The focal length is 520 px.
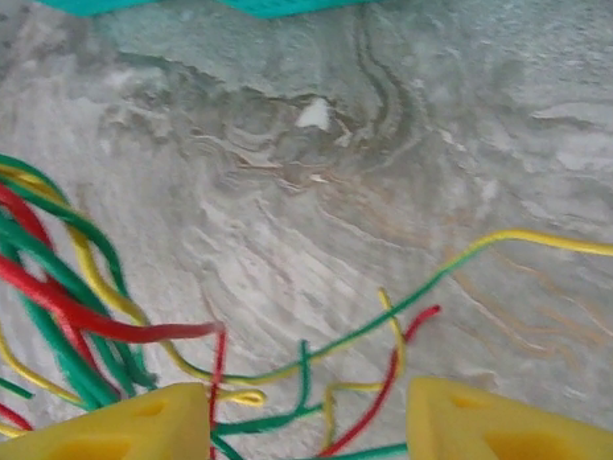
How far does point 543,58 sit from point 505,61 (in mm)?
15

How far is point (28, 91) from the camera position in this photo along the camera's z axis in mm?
527

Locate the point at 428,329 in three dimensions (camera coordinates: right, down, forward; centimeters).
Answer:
(4.6, 3.7, 19.5)

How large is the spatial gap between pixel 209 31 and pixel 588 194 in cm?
27.2

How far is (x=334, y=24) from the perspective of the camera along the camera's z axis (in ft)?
0.91

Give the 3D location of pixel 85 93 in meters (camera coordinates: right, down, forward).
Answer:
(-0.194, -0.120, 0.444)

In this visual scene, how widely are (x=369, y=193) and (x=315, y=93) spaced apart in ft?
0.24

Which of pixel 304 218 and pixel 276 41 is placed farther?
pixel 276 41

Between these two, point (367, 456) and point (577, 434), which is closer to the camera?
point (577, 434)

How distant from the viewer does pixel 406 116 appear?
231 millimetres

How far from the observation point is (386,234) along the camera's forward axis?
0.22 meters

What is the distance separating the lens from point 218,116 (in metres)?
0.32

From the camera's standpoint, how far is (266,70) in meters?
0.30

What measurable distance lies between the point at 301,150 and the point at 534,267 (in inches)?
5.07

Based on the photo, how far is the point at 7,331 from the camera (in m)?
0.39

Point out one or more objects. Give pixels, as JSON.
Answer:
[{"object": "main twist", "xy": [11, 247]}]

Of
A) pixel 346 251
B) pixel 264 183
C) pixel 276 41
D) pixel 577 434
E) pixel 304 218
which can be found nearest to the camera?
pixel 577 434

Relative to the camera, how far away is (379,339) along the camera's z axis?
206 millimetres
